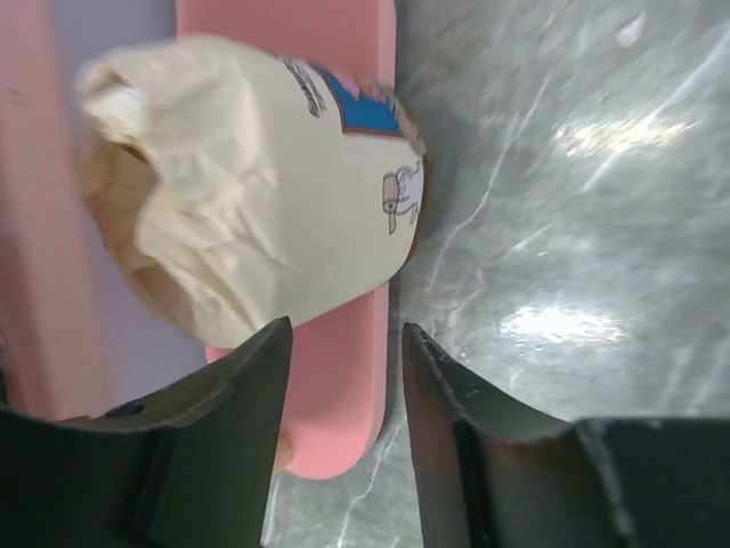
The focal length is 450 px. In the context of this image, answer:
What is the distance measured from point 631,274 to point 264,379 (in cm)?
18.2

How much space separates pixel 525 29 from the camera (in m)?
0.212

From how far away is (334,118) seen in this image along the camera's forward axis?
0.524 ft

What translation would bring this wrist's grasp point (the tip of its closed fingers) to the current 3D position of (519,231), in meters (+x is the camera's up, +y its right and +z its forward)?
(0.042, 0.088, 0.085)

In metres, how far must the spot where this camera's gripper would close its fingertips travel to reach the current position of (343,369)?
0.154

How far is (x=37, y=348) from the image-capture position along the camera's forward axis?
0.128 m

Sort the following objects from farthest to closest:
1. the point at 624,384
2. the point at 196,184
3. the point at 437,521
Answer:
the point at 624,384 → the point at 196,184 → the point at 437,521

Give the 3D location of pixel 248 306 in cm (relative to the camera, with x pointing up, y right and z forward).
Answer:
(-1.0, -3.9, 15.0)

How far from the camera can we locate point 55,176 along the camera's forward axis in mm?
122

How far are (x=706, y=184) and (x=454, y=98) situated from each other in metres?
0.123

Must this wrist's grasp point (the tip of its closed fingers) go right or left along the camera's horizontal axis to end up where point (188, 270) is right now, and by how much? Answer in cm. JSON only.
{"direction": "left", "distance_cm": 5.1}

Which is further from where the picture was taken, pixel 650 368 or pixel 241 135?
pixel 650 368

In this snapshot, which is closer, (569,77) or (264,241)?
(264,241)

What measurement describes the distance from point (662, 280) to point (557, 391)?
0.079m

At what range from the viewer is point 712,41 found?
0.174m

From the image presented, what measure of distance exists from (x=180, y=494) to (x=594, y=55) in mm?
228

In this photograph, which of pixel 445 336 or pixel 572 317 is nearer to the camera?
pixel 572 317

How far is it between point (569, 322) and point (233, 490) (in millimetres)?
197

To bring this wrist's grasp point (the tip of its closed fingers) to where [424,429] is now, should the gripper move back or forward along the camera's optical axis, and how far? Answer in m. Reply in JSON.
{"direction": "back", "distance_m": 0.058}

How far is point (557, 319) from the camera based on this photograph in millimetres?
234

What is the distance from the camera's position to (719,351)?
0.195 metres

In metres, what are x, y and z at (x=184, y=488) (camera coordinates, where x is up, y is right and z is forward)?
(-0.030, -0.025, 0.063)

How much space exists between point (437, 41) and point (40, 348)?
8.93 inches

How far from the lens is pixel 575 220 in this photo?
0.217 meters

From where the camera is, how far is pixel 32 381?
0.424 feet

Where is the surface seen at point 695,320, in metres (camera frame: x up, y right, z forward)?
(-0.019, 0.148, 0.197)

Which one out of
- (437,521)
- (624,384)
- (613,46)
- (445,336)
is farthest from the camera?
(445,336)
